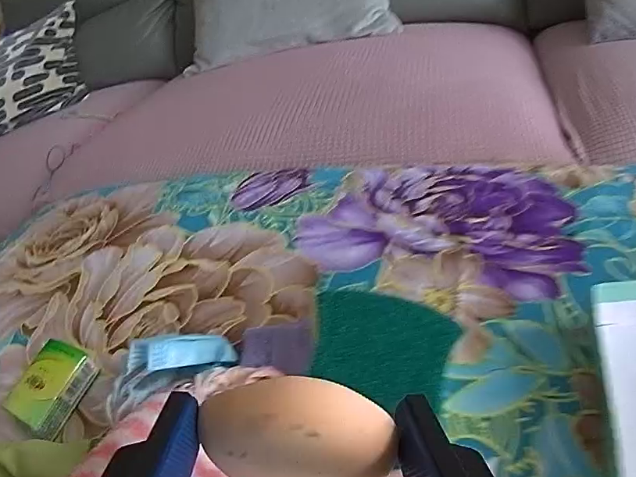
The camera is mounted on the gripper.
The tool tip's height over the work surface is 9 cm.
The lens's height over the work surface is 20 cm.
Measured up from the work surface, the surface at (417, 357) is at 3 cm.
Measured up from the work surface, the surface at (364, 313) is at 4 cm.
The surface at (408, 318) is 3 cm above the work surface.
